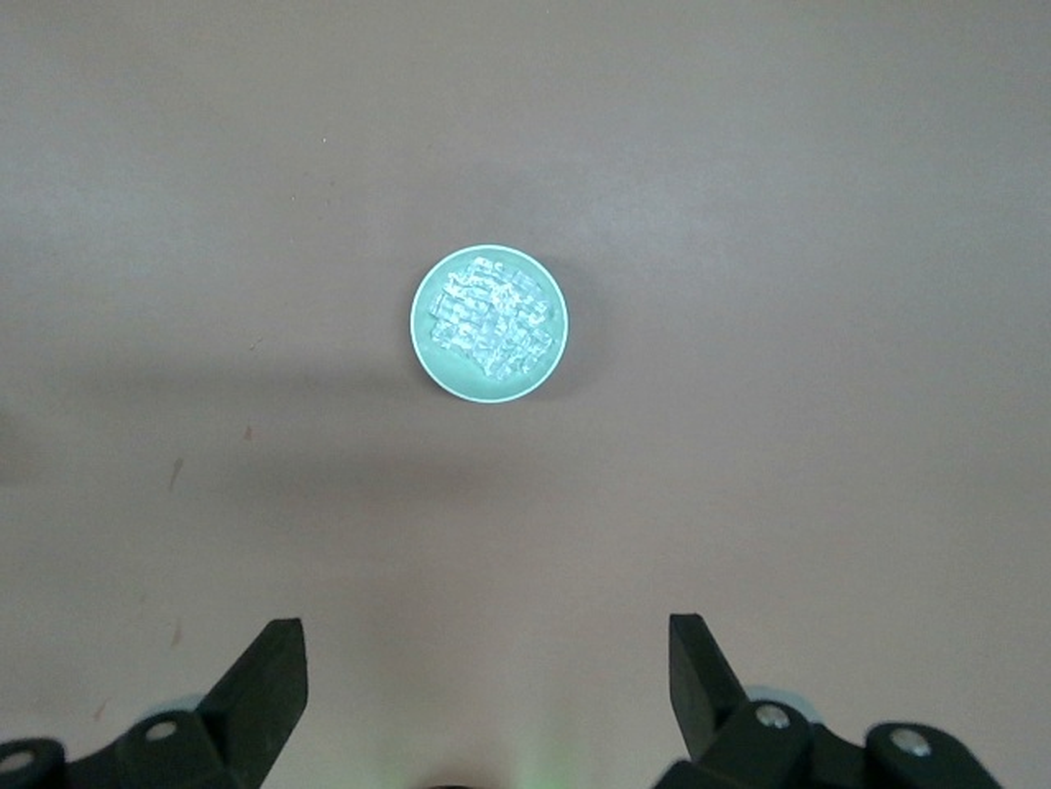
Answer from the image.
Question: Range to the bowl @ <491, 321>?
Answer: 56.8 cm

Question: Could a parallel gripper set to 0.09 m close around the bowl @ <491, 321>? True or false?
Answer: false

